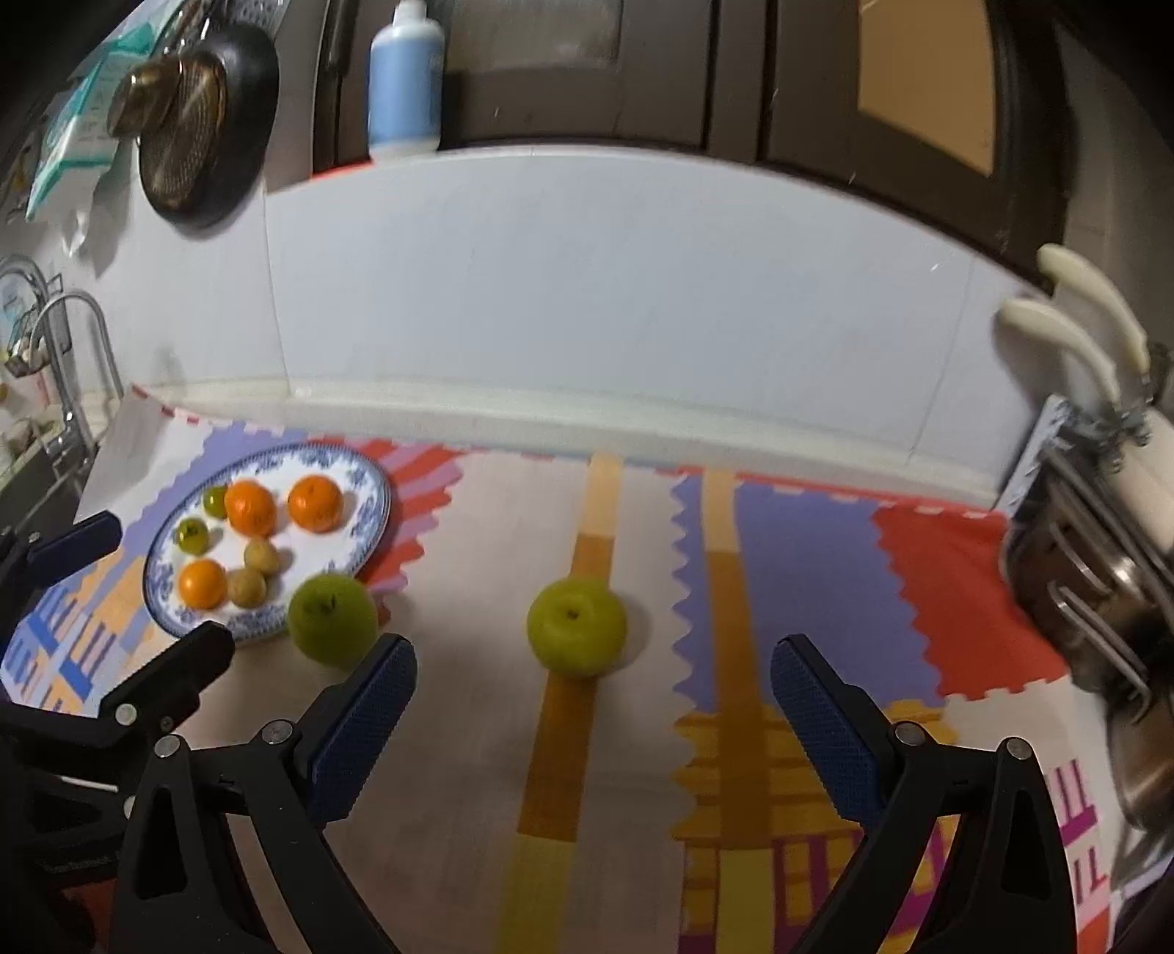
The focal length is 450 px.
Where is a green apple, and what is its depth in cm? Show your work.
Position in the image: (577, 624)
Edge pixels: (577, 577), (577, 677)
Size in pixels = 677 − 577 = 100 px
Actual size ≈ 4.7 cm
Depth = focal length × actual size / size in pixels = 450 × 4.7 / 100 = 21.1 cm
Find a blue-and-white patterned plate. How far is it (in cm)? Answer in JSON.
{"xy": [307, 555], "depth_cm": 26.1}
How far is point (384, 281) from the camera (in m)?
0.297
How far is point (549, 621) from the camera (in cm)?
19.8
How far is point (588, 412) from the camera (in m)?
0.345
